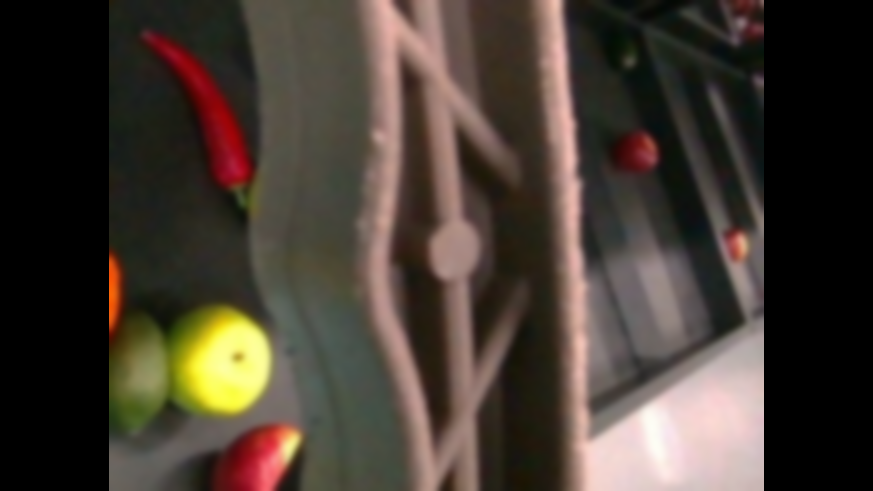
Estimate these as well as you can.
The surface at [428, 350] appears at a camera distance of 2.7in.
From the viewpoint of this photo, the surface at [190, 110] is 27.4in away.
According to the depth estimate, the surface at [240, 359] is 22.8in from the camera.
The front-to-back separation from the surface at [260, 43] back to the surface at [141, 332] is 18.6in.
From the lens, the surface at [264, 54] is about 2.7in away.
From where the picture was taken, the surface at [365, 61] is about 2.5in away.
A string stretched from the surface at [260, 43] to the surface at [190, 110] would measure 25.9in.
